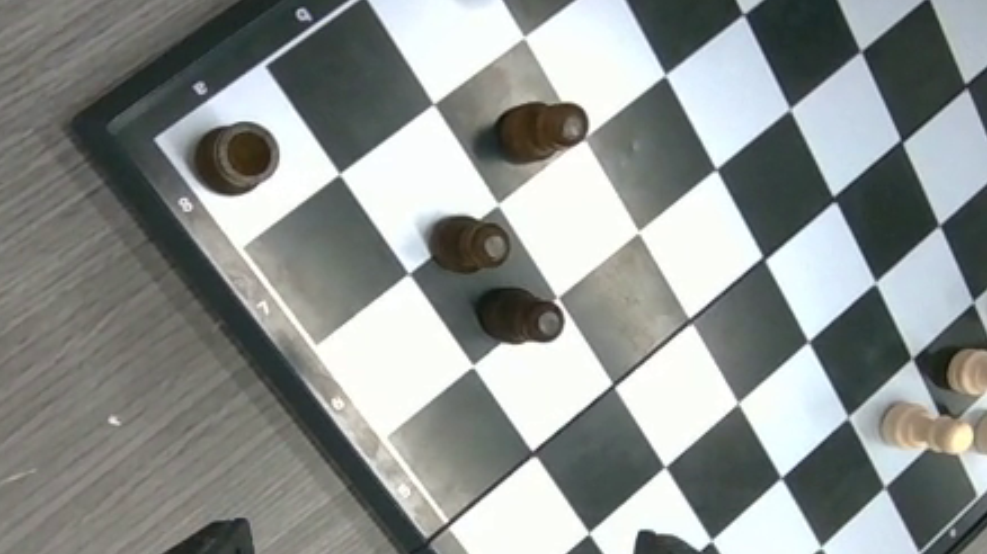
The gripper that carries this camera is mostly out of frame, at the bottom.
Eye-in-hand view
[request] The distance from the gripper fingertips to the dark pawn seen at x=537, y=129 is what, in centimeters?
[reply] The gap is 14.1 cm.
